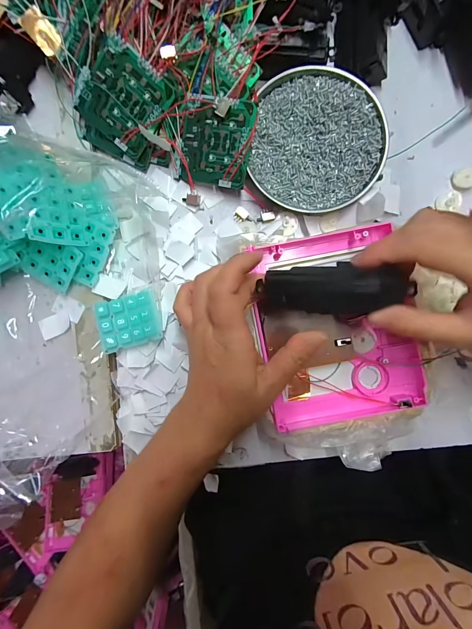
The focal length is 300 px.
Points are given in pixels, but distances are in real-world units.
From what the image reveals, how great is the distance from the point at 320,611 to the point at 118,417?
0.221 meters

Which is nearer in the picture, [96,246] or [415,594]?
[415,594]

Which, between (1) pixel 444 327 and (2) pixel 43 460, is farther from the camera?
(2) pixel 43 460

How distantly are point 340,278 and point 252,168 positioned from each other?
14.8 centimetres

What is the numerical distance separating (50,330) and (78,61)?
24.2 cm

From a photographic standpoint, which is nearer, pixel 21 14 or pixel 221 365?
pixel 221 365

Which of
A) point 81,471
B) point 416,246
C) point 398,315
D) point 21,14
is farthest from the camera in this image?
point 81,471

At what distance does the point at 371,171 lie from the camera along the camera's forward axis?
291mm

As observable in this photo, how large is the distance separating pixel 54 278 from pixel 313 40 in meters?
0.324

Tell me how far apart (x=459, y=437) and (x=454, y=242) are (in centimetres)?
22.9

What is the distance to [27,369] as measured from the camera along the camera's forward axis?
29.7 centimetres

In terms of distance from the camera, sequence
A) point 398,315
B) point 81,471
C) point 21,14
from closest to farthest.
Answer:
point 398,315, point 21,14, point 81,471

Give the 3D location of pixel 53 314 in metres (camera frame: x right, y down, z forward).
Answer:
(-0.180, 0.000, 0.299)

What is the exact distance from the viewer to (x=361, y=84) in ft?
0.938

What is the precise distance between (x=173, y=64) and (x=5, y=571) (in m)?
0.946

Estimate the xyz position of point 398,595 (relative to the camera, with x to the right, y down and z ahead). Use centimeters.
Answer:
(9.8, 17.0, 18.3)

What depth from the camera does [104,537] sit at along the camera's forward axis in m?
0.231

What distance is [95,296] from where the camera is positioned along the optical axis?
294 mm

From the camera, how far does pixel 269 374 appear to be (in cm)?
21.9

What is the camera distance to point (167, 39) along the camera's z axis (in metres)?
0.264

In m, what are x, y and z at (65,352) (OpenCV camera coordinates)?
(-0.167, 0.037, 0.297)

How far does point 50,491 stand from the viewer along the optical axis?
63.3cm

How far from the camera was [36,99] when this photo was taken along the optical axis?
0.303 metres
